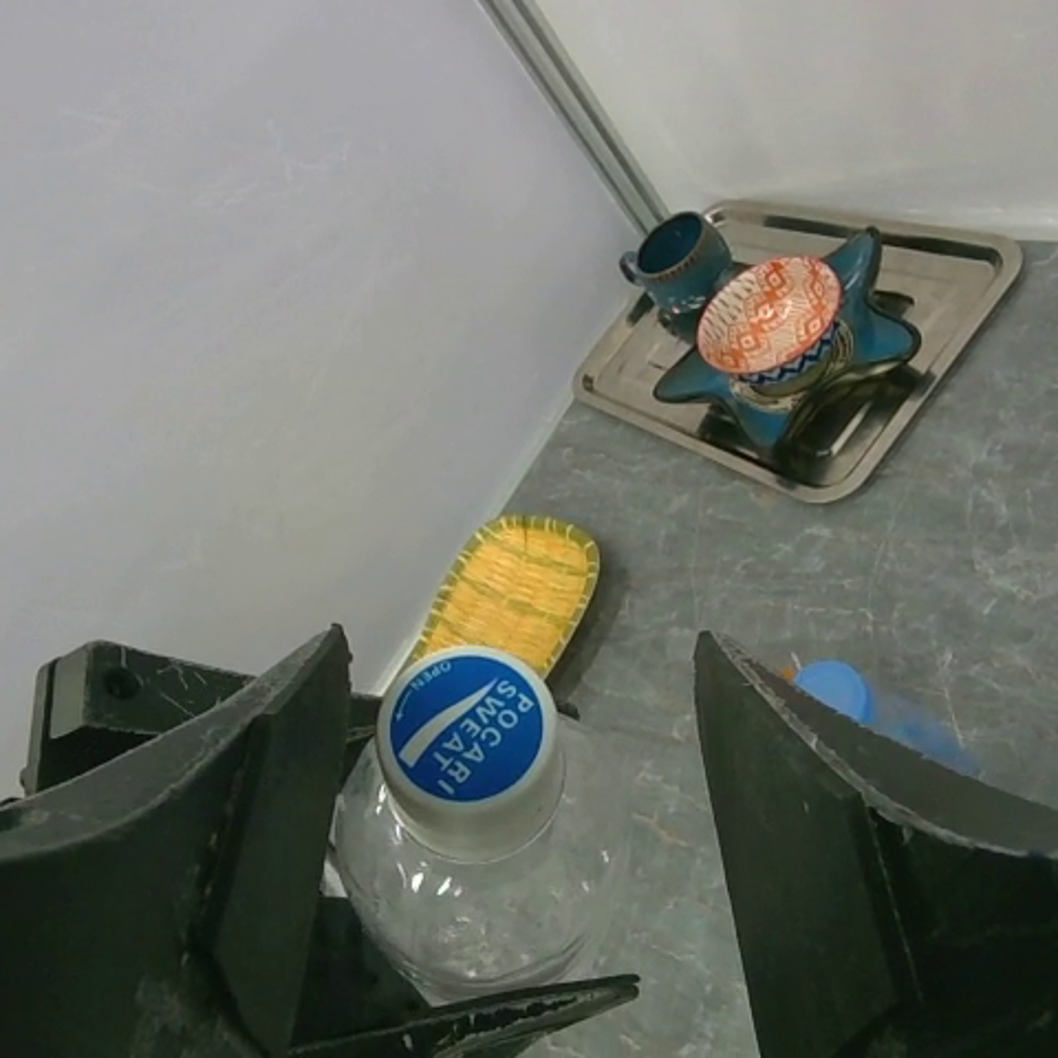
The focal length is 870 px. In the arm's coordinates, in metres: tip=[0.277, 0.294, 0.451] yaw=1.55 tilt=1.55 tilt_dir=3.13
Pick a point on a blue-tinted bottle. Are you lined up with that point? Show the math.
Blue-tinted bottle: at (891, 710)
Spot straight below the gripper: (522, 650)
Offset right in the image ≈ 0.014 m
Offset up in the image ≈ 0.085 m (measured parallel to the ground, though from here the point appears below the landing spot)
Image right, in the arm's axes = (cos(yaw), sin(yaw)) = (cos(1.55), sin(1.55)) = (0.021, 1.000)
Image up, in the arm's axes = (-sin(yaw), cos(yaw)) = (-1.000, 0.021)
Move = offset right × image right + offset up × image up = 0.014 × (0.021, 1.000) + 0.085 × (-1.000, 0.021) = (-0.085, 0.016) m
Goal = tip + move = (0.277, 0.294) + (-0.085, 0.016) = (0.192, 0.310) m
Length of the move = √((-0.085)² + 0.016²) = 0.086 m
Lined up (within 0.02 m)? 0.086 ≥ 0.02, so no
